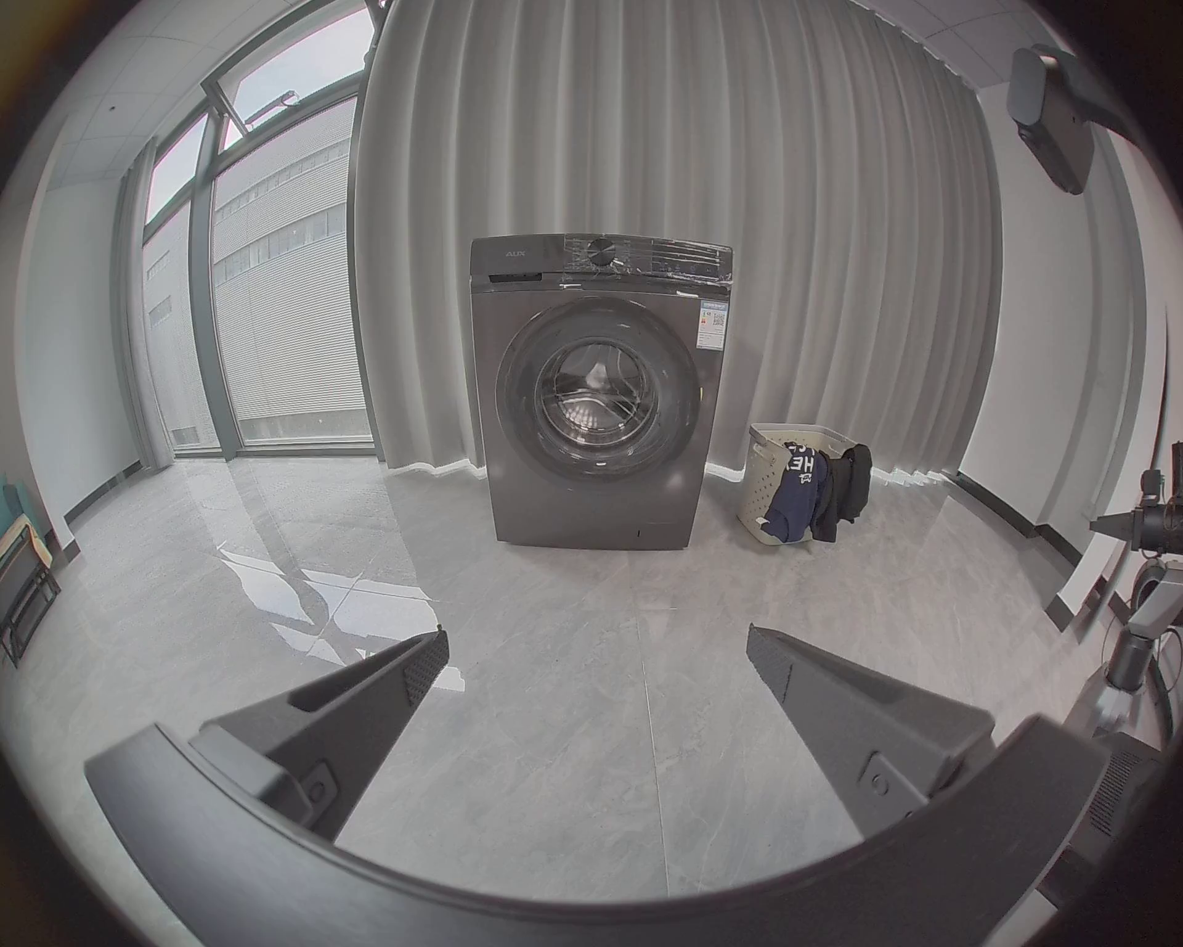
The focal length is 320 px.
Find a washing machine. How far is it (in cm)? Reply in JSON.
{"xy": [597, 333], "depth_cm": 69.0}
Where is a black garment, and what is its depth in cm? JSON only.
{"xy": [848, 488], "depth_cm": 85.9}
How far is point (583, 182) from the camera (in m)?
0.92
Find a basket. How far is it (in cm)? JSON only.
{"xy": [766, 452], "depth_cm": 92.4}
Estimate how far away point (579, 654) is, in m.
0.66
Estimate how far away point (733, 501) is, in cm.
125.1
